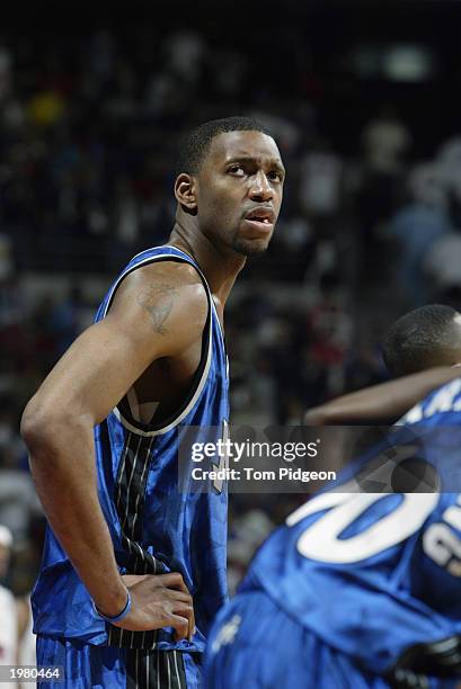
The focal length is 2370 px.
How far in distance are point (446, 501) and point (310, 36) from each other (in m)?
19.4

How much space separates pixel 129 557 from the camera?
15.9 feet

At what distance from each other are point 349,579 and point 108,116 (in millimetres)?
16114

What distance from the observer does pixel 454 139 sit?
21609 mm

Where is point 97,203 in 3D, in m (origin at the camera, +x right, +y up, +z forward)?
(-0.98, 1.04, 17.42)

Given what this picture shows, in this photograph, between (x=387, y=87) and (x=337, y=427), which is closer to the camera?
(x=337, y=427)

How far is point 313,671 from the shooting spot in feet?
12.7

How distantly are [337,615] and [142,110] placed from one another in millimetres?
16471

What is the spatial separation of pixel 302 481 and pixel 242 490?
0.49 feet

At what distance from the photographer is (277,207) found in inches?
213

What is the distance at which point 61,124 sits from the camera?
1950 centimetres

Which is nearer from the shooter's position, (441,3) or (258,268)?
(258,268)

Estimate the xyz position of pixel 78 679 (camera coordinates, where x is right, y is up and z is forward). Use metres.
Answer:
(-0.31, -0.68, 4.80)

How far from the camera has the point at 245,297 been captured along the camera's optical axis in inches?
614

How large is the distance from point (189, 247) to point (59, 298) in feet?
33.4

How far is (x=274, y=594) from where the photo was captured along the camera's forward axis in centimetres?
403

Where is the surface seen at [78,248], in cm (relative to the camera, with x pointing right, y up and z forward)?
(-103, 66, 1611)

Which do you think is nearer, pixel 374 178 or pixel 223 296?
pixel 223 296

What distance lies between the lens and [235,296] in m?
15.7

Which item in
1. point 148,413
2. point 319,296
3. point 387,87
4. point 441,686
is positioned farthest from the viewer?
point 387,87

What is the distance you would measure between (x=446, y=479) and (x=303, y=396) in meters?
4.70

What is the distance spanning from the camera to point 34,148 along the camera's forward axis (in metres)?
18.3

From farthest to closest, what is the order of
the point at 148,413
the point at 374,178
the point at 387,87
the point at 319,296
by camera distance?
the point at 387,87
the point at 374,178
the point at 319,296
the point at 148,413
